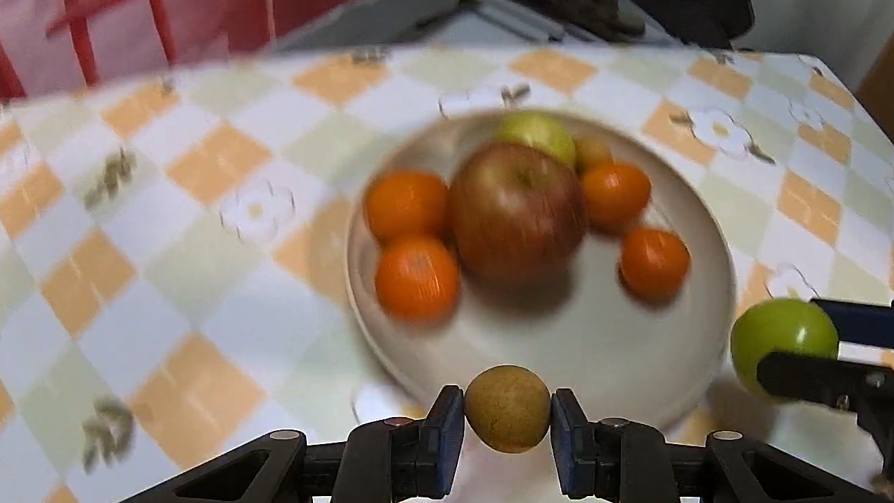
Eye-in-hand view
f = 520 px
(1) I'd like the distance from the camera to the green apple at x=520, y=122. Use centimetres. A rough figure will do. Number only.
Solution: 26
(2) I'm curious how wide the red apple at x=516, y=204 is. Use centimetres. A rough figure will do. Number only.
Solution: 6
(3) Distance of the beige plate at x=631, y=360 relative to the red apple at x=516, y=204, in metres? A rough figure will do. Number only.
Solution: 0.10
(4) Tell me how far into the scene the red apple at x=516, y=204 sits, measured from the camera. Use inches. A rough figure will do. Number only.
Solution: 8
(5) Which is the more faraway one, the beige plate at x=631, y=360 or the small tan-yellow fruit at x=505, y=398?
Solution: beige plate
